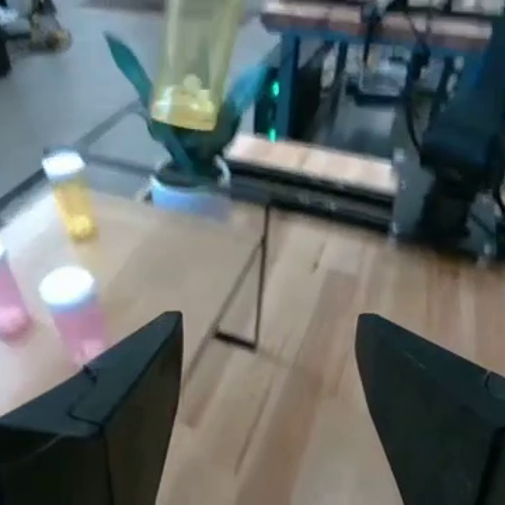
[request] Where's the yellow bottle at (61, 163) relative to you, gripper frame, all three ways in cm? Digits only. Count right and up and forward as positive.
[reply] [-13.8, +0.7, +23.2]
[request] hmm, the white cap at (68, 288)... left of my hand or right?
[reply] left
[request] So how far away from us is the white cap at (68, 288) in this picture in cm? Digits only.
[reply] 23.2
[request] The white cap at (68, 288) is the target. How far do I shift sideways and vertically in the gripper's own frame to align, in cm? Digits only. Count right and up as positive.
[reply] [-9.7, -3.9]
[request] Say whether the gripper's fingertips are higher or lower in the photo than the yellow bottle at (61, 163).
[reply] lower
